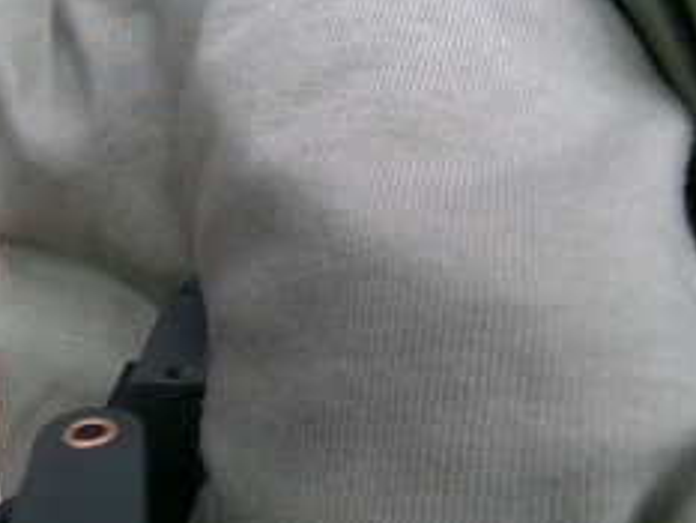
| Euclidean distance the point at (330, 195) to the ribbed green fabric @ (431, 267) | 0.013m. |
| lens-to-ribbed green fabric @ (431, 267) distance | 0.061m. |
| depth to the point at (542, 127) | 0.068m. |
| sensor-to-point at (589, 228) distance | 0.064m. |
